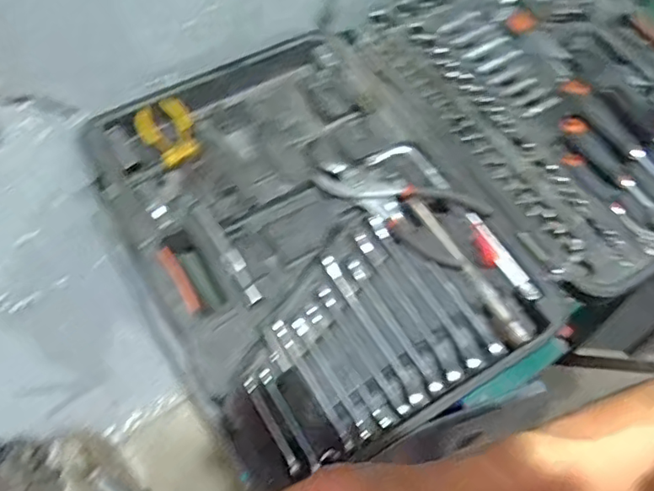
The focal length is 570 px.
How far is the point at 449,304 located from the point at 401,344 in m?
0.07

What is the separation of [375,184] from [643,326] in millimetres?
846

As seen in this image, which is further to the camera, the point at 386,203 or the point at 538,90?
the point at 538,90

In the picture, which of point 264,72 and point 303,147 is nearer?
point 303,147

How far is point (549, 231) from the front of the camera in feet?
1.99

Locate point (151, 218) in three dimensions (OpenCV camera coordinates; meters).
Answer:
(-0.190, -0.027, 0.650)

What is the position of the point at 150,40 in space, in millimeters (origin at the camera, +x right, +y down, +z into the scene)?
(-212, -246, 740)

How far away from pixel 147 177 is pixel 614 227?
1.757 feet

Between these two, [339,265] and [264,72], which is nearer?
[339,265]

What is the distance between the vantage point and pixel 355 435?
1.719ft

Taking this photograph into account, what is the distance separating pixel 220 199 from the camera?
0.66 metres

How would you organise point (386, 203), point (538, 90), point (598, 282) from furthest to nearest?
point (538, 90)
point (386, 203)
point (598, 282)

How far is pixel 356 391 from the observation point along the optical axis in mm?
545

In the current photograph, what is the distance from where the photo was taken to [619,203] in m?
0.63

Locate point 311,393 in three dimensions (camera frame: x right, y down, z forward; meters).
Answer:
(-0.014, 0.142, 0.541)

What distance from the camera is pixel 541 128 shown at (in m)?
0.69

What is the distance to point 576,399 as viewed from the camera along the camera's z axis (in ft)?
4.82

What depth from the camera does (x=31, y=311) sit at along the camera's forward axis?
38.87 inches

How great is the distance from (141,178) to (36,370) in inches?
23.74

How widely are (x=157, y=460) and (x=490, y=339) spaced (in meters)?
1.15

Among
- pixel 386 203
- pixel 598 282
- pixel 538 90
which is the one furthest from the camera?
pixel 538 90

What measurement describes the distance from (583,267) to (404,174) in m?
0.23

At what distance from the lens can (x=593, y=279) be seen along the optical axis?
582mm
